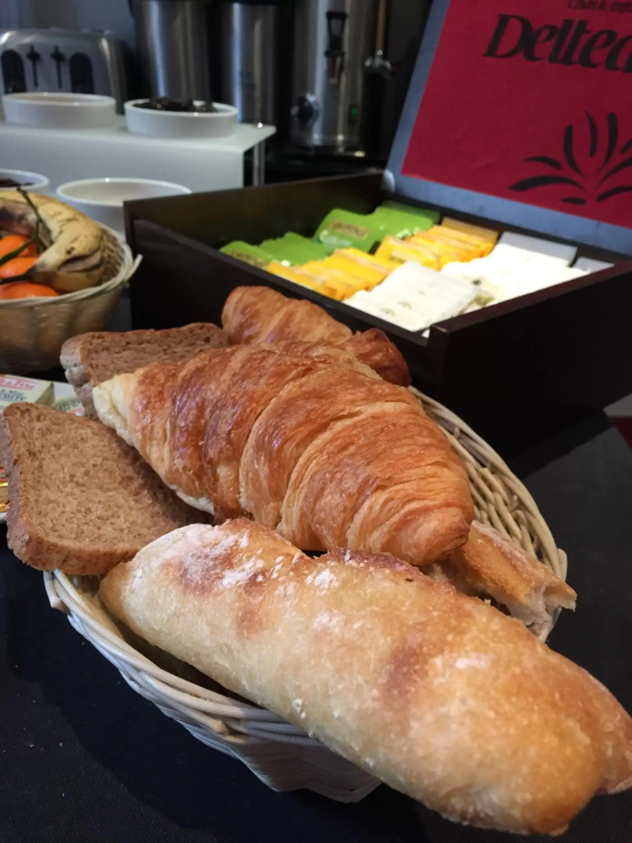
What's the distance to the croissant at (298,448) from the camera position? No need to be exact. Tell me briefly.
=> About 370 mm from the camera.
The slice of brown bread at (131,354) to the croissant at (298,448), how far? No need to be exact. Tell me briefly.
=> It's about 130 mm.
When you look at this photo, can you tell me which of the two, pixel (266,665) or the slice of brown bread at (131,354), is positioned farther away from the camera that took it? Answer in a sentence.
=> The more distant is the slice of brown bread at (131,354).
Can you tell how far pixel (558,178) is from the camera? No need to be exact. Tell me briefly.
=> It's roughly 622 mm from the lens.
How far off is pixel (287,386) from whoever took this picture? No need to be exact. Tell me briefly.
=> It's roughly 381 mm from the lens.
